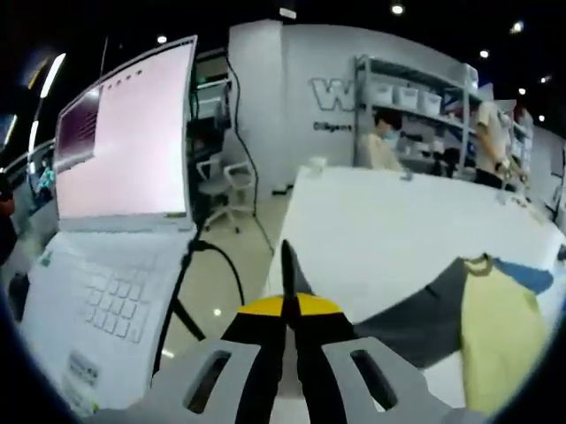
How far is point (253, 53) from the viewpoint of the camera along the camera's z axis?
1.733 m

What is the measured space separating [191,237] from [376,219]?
447 millimetres

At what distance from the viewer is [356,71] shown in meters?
1.897

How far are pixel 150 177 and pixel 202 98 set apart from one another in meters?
3.405

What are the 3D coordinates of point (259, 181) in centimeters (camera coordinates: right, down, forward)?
(-37.2, -41.4, 248.2)

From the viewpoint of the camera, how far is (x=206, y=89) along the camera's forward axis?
2.514m

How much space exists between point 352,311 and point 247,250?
140.5 cm

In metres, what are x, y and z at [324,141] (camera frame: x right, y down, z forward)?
(0.513, -0.985, 2.460)

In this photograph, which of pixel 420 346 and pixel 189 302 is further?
pixel 189 302

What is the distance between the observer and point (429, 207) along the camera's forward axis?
0.523 m

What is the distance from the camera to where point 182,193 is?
0.160 m

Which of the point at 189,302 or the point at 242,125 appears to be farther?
the point at 242,125

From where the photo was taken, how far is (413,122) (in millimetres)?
2110

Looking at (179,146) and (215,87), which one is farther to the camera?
(215,87)

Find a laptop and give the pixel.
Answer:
(106, 230)

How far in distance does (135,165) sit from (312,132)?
2.560 metres

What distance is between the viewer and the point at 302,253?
0.364 meters

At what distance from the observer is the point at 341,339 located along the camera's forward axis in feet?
0.210
